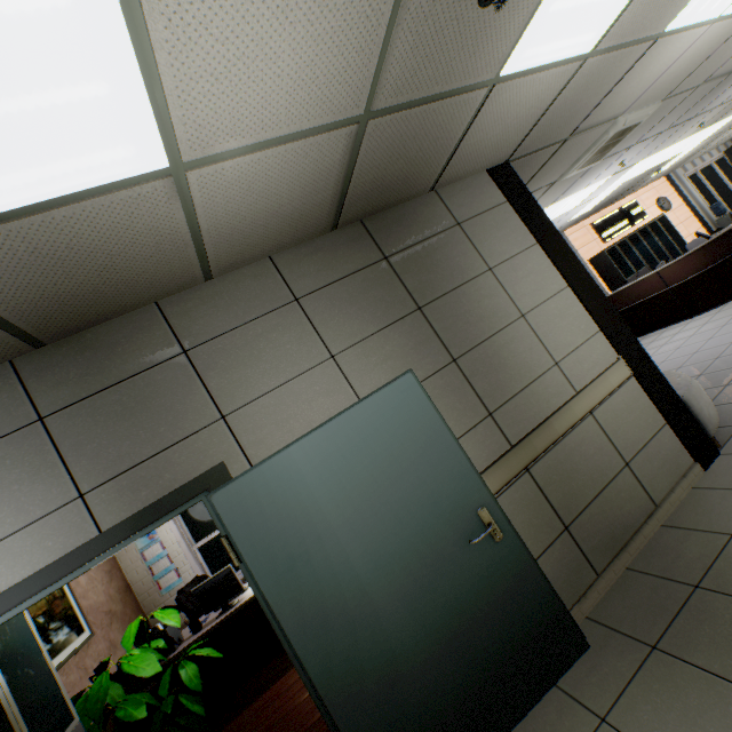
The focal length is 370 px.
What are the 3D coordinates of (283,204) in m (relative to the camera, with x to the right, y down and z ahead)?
(-0.50, -0.97, 2.19)

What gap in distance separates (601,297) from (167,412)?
12.1 feet

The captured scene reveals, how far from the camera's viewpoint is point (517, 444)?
2713 millimetres

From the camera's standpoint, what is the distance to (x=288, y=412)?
2.39m

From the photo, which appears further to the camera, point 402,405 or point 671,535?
point 671,535

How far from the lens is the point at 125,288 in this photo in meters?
2.06

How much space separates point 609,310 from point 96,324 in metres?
4.04

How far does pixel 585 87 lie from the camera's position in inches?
121

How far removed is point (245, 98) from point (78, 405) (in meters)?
1.86

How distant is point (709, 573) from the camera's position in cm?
227

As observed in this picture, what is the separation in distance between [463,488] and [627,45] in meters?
3.64

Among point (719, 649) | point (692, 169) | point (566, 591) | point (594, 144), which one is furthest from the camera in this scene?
point (692, 169)

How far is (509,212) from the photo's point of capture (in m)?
3.41

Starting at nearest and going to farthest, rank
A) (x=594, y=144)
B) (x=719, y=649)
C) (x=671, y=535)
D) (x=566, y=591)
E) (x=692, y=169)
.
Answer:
(x=719, y=649) → (x=566, y=591) → (x=671, y=535) → (x=594, y=144) → (x=692, y=169)

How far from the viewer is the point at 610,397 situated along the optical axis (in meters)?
3.12

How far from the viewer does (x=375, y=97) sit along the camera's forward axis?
1848mm

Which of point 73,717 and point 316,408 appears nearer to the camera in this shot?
point 316,408

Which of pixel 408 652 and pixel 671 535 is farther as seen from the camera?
pixel 671 535

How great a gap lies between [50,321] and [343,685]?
2.51 metres

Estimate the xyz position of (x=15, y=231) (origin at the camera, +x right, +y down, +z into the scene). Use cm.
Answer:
(-135, -52, 141)

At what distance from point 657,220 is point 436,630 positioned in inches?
544

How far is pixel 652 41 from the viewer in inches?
119

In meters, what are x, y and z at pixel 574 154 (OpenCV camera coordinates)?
(2.64, -2.66, 4.62)
